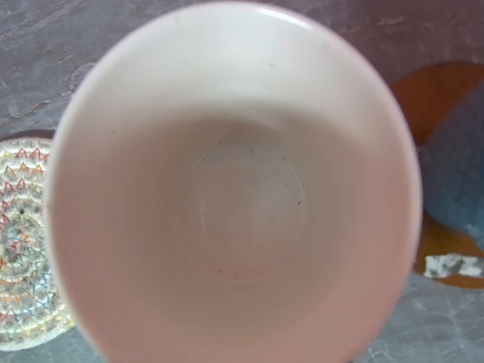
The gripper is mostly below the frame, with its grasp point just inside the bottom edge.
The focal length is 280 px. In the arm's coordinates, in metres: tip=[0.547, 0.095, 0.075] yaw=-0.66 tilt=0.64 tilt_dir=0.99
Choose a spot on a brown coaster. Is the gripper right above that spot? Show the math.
Brown coaster: at (436, 88)
Spot straight below the gripper: (233, 351)
Gap right in the picture ≈ 0.105 m
Gap up in the picture ≈ 0.107 m
Picture right, in the arm's axes = (cos(yaw), sin(yaw)) = (cos(-0.66), sin(-0.66)) = (0.790, -0.613)
Picture up, in the arm's axes = (-sin(yaw), cos(yaw)) = (0.613, 0.790)
Move = gap right * picture right + gap up * picture up = 0.105 * (0.790, -0.613) + 0.107 * (0.613, 0.790) = (0.149, 0.020) m
Goal = tip + move = (0.547, 0.095) + (0.149, 0.020) = (0.696, 0.115) m
Distance to move = sqrt(0.149^2 + 0.020^2) = 0.150 m
Lined up (within 0.02 m)? 0.150 >= 0.02, so no
